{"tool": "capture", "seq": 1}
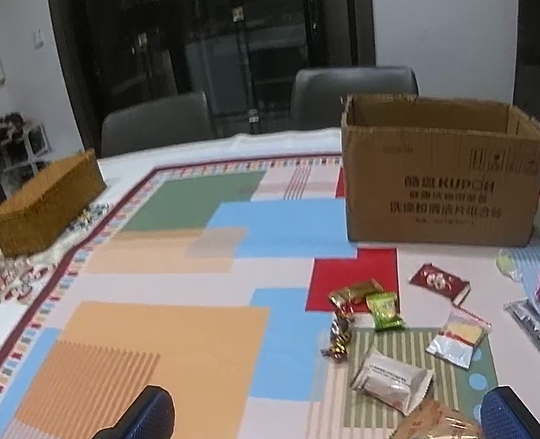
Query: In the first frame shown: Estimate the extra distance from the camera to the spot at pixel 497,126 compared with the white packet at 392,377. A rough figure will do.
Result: about 0.20 meters
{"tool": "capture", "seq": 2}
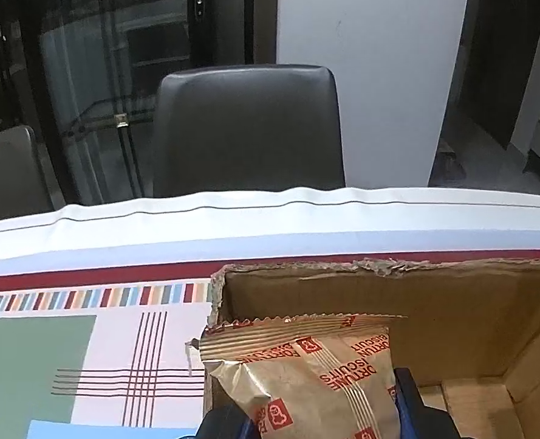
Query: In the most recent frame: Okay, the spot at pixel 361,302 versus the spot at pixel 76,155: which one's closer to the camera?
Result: the spot at pixel 361,302
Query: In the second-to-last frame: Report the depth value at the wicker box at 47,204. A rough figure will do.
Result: about 0.63 meters
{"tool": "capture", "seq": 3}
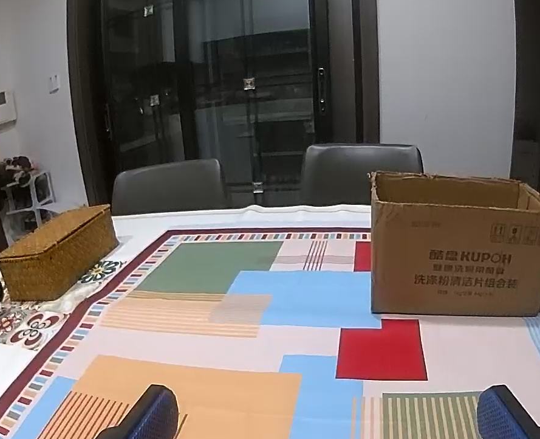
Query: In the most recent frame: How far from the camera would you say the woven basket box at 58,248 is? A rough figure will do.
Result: about 0.62 meters
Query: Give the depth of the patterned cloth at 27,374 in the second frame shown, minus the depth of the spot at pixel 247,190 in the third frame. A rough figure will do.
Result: -1.60 meters
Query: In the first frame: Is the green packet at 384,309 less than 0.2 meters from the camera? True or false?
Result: false
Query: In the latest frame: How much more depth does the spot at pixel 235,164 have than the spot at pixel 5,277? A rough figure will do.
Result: about 1.26 meters
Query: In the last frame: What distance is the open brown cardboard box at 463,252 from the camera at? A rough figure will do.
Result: about 0.39 meters
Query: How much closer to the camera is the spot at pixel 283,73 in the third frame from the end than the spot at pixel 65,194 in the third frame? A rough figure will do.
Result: 0.37 meters
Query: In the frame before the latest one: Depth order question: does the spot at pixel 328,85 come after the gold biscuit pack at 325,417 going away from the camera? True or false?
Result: true
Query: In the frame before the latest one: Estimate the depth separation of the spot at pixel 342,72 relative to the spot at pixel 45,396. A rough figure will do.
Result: about 0.86 meters
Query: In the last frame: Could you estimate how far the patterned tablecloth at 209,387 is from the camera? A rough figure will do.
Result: about 0.36 meters
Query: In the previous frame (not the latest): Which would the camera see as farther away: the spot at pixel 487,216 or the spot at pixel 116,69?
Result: the spot at pixel 116,69
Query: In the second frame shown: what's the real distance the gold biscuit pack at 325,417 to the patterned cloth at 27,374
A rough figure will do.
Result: about 0.36 meters
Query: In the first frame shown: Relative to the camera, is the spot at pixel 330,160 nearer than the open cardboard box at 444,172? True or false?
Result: false
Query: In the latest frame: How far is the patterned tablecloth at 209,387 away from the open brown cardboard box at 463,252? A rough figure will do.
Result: about 0.32 meters
